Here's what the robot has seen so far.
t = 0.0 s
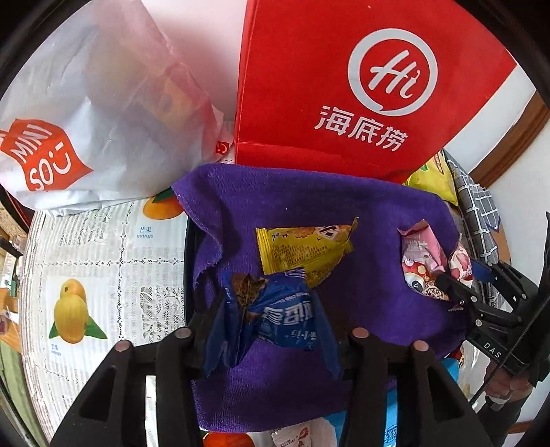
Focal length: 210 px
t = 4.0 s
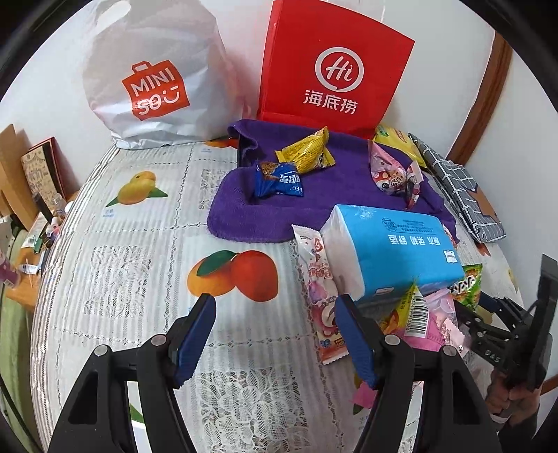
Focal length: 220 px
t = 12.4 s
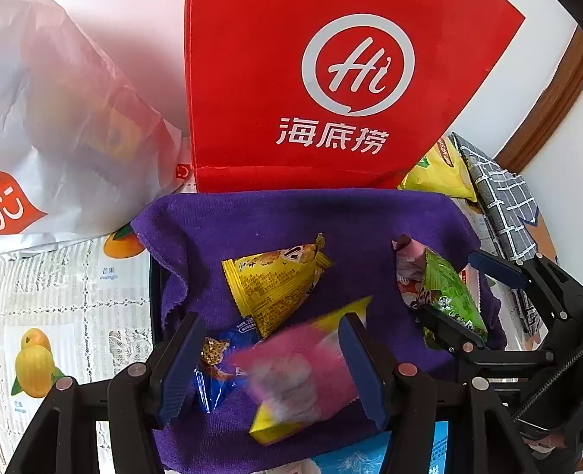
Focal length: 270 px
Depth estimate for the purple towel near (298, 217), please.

0.246 metres.

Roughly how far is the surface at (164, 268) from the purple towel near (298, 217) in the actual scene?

0.128 metres.

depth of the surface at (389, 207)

0.271 metres.

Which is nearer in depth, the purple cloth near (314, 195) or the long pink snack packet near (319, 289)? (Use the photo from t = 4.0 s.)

The long pink snack packet.

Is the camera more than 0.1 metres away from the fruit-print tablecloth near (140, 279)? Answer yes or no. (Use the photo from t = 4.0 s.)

Yes.

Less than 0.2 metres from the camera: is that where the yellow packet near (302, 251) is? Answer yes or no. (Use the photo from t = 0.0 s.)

Yes.

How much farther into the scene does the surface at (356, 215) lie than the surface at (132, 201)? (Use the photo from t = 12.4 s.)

0.077 metres.

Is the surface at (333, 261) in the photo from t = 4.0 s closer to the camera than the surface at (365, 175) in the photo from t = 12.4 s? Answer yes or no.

Yes.

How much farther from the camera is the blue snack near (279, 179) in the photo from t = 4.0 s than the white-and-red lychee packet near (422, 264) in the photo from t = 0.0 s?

0.065 metres.

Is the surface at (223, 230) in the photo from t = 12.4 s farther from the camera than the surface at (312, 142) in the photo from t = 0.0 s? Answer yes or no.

Yes.

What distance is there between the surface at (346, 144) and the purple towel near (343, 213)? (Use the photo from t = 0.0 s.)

0.075 metres.

